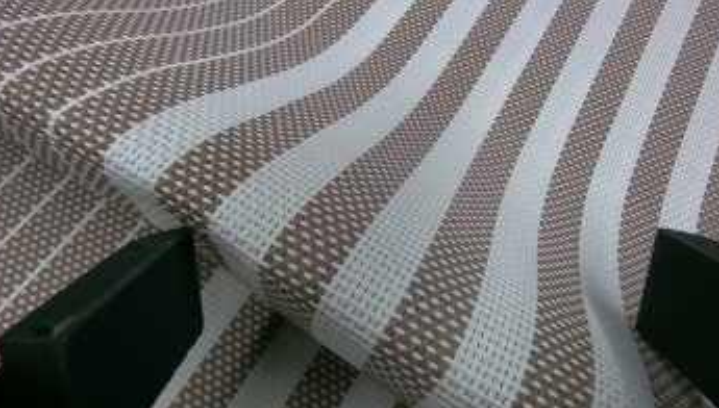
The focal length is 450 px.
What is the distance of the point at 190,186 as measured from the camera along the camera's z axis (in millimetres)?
89

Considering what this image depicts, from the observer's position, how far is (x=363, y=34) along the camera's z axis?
167 mm

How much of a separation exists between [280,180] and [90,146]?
1.51 inches

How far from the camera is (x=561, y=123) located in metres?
0.150

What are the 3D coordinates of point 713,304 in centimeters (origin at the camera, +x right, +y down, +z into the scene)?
(5.9, 1.7, 7.1)

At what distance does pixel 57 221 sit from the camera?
0.128 meters

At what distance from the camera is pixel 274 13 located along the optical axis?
0.544ft

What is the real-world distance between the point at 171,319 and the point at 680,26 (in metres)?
0.202

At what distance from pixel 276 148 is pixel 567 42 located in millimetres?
127

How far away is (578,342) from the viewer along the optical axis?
0.087 metres

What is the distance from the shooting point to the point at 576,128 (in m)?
0.149

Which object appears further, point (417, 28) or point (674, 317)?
point (417, 28)

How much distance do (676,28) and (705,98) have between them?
3.3 centimetres

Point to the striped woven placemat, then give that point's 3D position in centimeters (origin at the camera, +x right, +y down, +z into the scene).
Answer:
(438, 202), at (1.9, 0.0, 10.8)

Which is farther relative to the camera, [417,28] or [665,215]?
[417,28]

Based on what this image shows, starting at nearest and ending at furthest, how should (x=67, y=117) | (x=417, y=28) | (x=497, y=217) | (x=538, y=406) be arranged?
(x=538, y=406) < (x=67, y=117) < (x=497, y=217) < (x=417, y=28)

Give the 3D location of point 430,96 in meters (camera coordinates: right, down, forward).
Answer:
(0.024, -0.037, 0.155)

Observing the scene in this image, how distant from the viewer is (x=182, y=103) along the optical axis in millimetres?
103
